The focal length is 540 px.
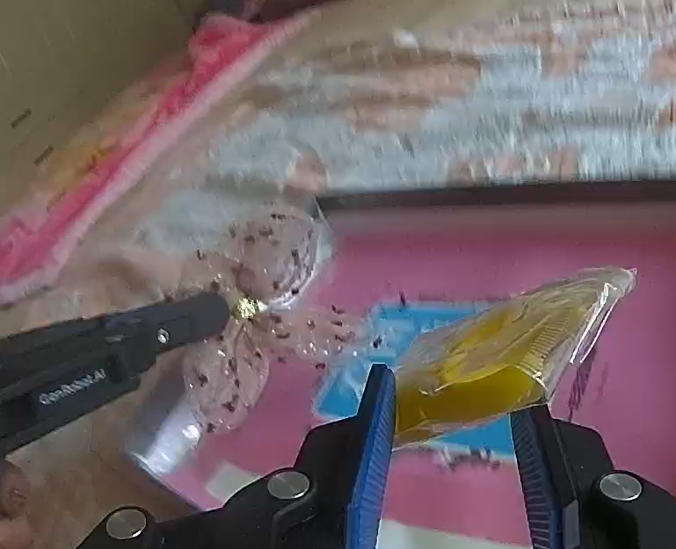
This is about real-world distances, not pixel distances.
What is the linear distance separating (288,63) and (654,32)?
1.971ft

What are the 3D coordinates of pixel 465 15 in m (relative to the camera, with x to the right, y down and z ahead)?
(0.171, -0.375, 0.699)

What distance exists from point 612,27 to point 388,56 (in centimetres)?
27.2

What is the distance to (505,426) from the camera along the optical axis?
221 mm

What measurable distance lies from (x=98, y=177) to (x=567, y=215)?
75.0cm

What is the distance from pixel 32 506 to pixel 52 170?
3.452 ft

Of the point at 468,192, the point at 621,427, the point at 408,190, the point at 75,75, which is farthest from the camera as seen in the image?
the point at 75,75

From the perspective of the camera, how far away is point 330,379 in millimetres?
296

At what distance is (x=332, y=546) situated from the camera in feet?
0.23

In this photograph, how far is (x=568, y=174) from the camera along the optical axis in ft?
1.10

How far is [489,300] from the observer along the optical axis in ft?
0.93

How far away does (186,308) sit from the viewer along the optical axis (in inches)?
9.00

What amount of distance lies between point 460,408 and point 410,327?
0.16 m

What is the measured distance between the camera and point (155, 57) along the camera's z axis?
8.704ft

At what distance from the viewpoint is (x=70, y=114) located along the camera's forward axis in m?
2.31

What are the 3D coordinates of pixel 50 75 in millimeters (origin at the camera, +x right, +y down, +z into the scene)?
(-1417, -896, 2184)

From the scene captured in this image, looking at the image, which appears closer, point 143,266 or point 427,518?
point 427,518

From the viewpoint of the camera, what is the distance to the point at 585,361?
22.2 centimetres

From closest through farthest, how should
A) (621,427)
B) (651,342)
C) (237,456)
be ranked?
(621,427) < (651,342) < (237,456)

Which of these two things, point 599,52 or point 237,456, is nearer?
point 237,456

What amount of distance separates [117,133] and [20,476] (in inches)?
32.07

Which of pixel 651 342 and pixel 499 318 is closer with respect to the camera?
pixel 499 318

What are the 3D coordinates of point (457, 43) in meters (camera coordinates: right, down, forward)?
(0.130, -0.267, 0.571)
